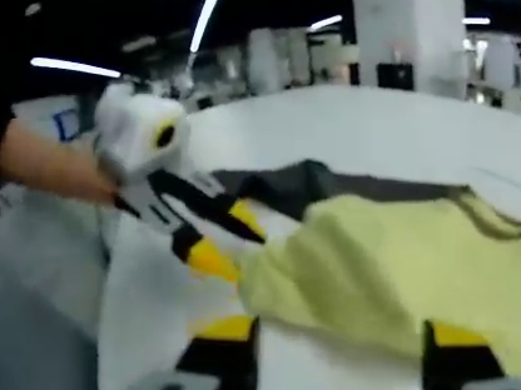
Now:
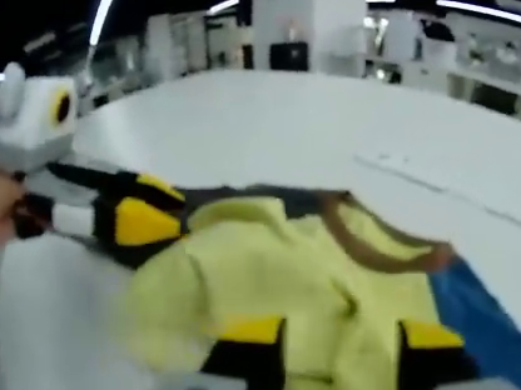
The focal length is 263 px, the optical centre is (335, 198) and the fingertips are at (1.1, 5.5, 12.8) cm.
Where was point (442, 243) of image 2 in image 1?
out of view
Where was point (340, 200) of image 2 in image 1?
[462, 191]
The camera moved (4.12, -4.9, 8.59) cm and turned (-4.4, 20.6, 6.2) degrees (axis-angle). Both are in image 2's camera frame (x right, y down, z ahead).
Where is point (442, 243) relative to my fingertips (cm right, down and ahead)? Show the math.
Match in image 1: out of view, so can't triangulate
Depth by eye ≈ 22.6 cm
Right of the camera ≈ 9.8 cm
Down from the camera ≈ 4.1 cm
From the fingertips = (right, down, depth) - fingertips = (9.8, 4.1, 22.6) - (1.1, 5.5, 12.8) = (8.7, -1.4, 9.8) cm
Between the fingers? no
